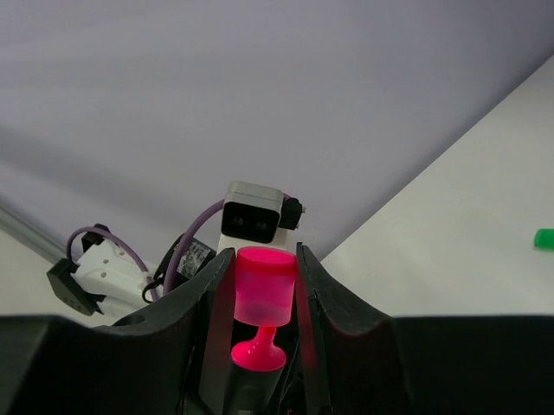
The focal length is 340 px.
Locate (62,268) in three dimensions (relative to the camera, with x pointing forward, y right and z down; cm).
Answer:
(42.6, -27.1, 7.4)

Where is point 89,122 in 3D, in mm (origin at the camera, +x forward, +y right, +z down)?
(624, -348, -162)

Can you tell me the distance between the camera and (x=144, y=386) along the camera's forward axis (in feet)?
0.171

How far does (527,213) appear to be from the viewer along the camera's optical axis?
1.432 ft

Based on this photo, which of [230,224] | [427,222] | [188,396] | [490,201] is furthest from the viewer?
[427,222]

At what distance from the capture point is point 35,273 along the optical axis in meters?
0.708

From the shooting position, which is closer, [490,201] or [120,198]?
[490,201]

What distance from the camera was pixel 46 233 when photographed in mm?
698

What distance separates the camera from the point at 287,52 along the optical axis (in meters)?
0.617

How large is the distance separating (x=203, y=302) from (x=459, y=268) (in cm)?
46.1

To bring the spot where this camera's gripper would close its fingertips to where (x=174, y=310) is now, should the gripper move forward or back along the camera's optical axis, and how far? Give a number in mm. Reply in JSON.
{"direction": "back", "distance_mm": 69}

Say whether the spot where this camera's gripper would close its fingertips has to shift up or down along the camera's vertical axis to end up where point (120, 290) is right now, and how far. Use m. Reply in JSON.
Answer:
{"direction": "down", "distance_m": 0.078}

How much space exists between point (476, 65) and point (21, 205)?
0.929 meters

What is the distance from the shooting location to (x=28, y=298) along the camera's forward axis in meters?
0.729

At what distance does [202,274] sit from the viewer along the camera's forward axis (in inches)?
4.27

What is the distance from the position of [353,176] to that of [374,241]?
145 millimetres

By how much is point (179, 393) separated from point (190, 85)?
63.0 centimetres

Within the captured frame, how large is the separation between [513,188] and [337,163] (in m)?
0.313

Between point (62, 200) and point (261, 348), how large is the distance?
670 millimetres

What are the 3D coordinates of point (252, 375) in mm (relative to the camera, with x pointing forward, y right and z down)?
(176, -14, 86)

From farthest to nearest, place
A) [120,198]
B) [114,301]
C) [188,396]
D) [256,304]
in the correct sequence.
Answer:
[120,198], [114,301], [256,304], [188,396]

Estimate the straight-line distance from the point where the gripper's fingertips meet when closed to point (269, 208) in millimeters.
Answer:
94

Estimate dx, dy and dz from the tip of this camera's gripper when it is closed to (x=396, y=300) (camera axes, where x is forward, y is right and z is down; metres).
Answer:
(0.357, 0.181, 0.115)

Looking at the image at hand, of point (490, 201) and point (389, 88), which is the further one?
point (389, 88)

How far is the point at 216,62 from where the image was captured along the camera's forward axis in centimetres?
61.2

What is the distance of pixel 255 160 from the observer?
68.4 centimetres
